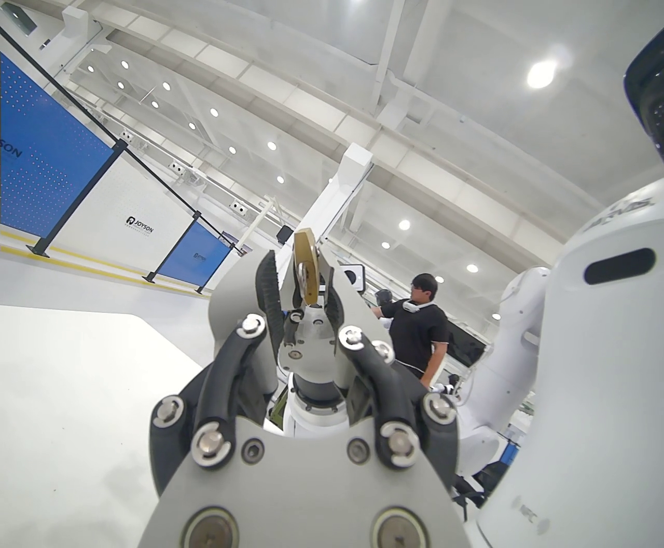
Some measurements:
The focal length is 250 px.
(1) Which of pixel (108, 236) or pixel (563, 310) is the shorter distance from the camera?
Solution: Pixel (563, 310).
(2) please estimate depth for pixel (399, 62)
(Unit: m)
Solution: Roughly 3.98 m.
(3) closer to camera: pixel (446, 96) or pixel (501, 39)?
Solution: Pixel (501, 39).
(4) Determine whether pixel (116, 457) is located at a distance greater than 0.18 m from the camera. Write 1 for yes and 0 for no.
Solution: 1
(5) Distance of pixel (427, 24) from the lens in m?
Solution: Roughly 3.18 m.
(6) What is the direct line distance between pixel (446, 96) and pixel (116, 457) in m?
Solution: Roughly 5.63 m.
